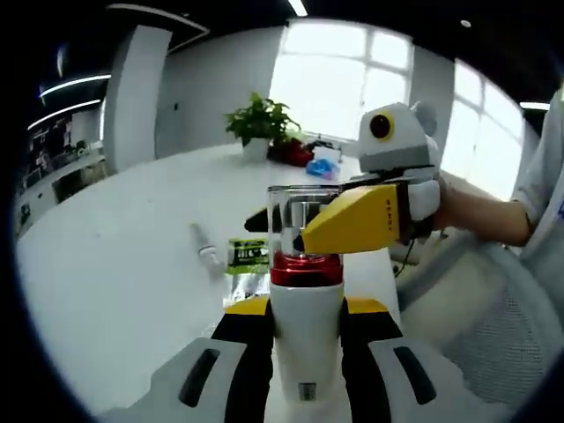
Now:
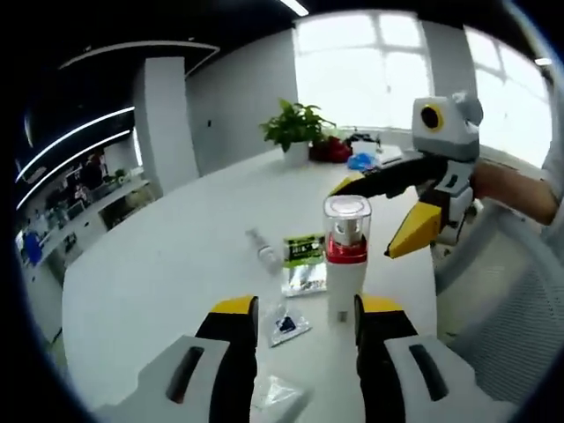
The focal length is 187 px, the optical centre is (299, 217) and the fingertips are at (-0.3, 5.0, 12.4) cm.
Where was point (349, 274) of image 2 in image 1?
[303, 294]
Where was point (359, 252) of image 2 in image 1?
[319, 267]
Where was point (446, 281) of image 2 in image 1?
[409, 297]
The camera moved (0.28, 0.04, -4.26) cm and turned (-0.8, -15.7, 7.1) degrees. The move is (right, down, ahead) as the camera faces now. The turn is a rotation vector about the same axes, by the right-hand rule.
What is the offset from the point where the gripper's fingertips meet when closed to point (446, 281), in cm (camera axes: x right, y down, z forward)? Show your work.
Same point in image 1: (409, 297)
Lens distortion: too large to triangulate
Depth ≈ 22.1 cm
Right of the camera ≈ 23.8 cm
Down from the camera ≈ 10.5 cm
Offset = (right, down, depth) - fingertips = (23.8, 10.5, 22.1) - (-0.3, 5.0, 12.4) = (24.1, 5.5, 9.7) cm
Would the fingertips close on that exact spot? no
